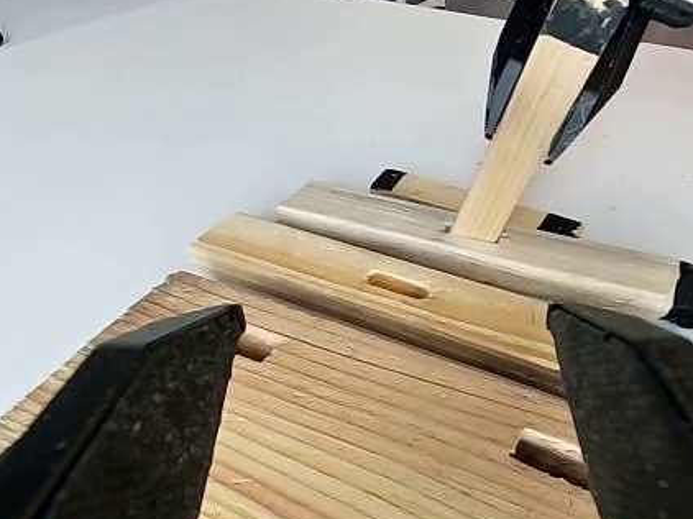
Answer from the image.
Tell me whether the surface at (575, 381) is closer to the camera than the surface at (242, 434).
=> Yes.
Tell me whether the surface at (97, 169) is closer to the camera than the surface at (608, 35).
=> No.
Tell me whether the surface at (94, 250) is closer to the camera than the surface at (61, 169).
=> Yes.
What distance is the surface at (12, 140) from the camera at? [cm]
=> 39.4cm.
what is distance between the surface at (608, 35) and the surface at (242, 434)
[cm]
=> 20.2cm.
